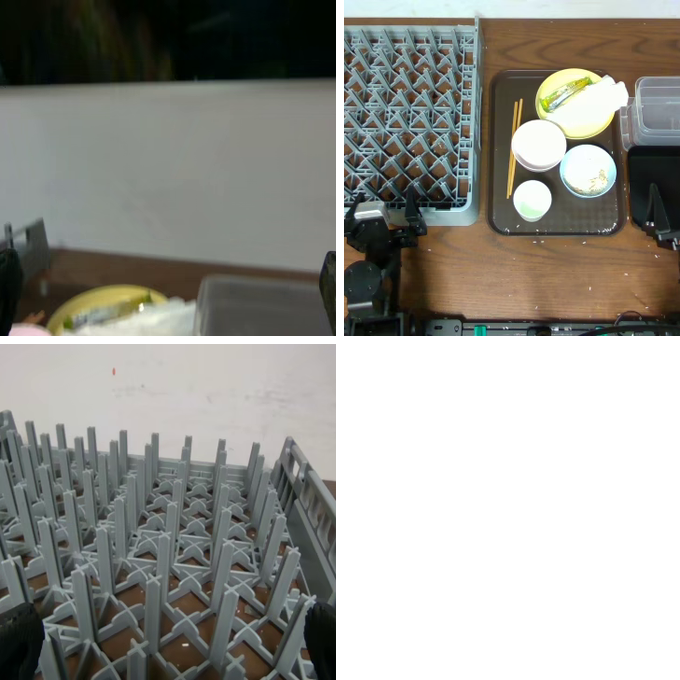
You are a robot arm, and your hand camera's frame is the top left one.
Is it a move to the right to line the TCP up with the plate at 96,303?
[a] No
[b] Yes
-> [a] No
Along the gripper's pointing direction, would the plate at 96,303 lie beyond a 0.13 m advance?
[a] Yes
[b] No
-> [a] Yes
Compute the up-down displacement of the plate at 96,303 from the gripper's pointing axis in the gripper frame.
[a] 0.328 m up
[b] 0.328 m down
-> [b] 0.328 m down
